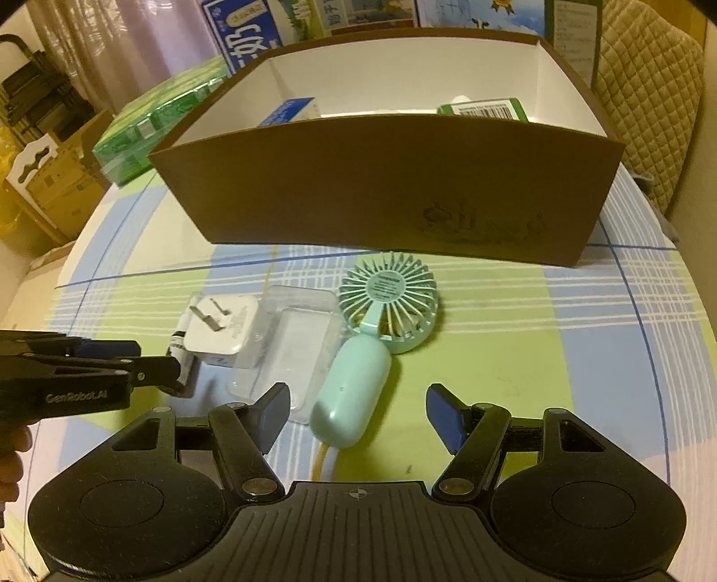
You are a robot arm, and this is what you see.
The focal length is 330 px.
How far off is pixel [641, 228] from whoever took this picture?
around 22.5 cm

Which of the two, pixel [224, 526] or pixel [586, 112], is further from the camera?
pixel [586, 112]

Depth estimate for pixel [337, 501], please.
around 5.4 cm

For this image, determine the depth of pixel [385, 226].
around 24.0 cm

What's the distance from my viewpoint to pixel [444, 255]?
around 25.2 cm

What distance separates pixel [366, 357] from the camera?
around 19.1 cm

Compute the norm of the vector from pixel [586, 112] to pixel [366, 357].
around 23.4 cm

